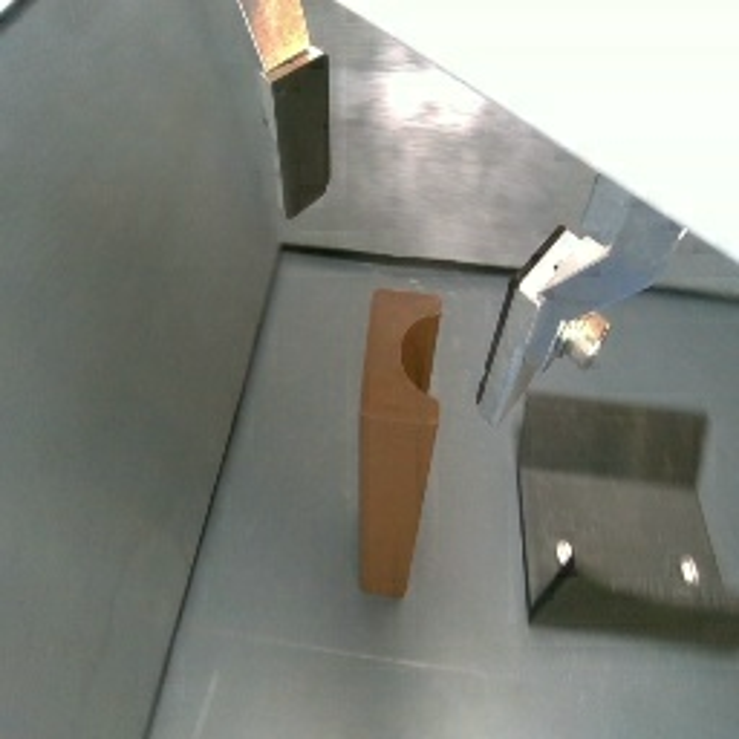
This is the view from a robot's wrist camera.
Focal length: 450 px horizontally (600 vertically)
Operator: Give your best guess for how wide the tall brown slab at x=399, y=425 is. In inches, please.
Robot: 1.0 inches
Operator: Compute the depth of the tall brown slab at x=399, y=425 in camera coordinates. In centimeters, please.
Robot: I'd say 16.2 centimeters.
